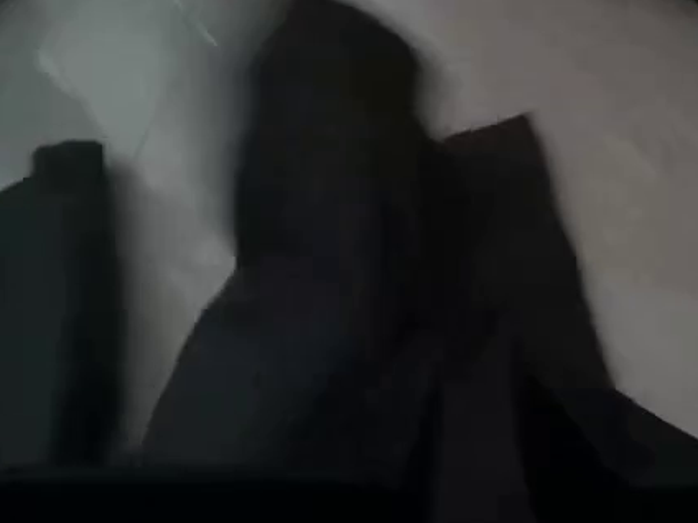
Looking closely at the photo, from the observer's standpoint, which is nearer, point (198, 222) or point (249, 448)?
point (249, 448)

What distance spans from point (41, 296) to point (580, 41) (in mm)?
300

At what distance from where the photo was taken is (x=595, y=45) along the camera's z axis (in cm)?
24.4

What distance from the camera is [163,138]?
0.324 metres

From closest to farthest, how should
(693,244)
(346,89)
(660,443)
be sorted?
(660,443), (693,244), (346,89)

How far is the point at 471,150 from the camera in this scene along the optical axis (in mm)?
247

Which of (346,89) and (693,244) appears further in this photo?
(346,89)

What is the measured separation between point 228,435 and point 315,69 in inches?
7.31

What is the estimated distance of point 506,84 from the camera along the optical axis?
25.3cm

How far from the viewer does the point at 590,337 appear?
19.8 centimetres

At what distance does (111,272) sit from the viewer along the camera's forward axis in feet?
0.988

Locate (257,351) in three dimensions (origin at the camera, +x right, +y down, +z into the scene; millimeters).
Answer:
(-37, 38, 230)

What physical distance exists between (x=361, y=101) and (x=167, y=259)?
0.426ft

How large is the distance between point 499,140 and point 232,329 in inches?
5.82

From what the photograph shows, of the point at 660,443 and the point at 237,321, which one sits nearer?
the point at 660,443

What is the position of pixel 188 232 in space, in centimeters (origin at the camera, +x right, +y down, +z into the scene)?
(-8.3, -1.5, 29.5)

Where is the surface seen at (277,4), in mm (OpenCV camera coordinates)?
(-42, -154, 327)

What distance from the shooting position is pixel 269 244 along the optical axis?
24.9 cm

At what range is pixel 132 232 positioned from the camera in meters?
0.307

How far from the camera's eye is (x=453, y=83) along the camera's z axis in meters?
0.265

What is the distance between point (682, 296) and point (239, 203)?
20.4cm

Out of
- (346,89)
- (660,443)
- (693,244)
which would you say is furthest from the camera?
(346,89)

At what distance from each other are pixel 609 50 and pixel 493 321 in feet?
0.472
